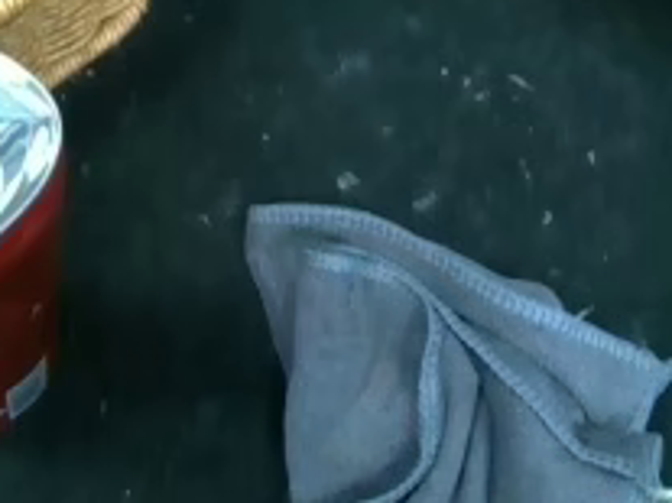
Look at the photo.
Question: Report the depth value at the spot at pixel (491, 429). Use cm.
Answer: 32.7 centimeters

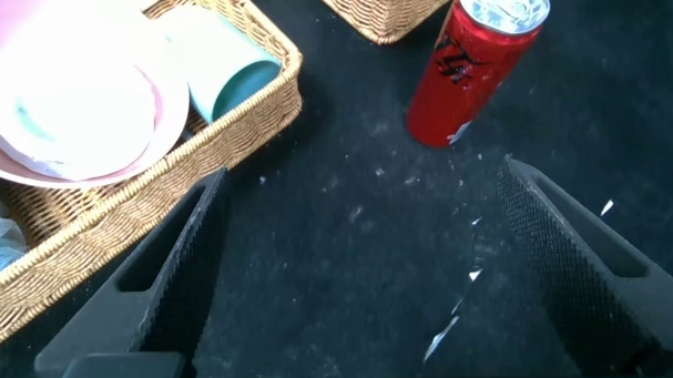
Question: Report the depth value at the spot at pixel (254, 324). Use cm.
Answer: 28.1 centimeters

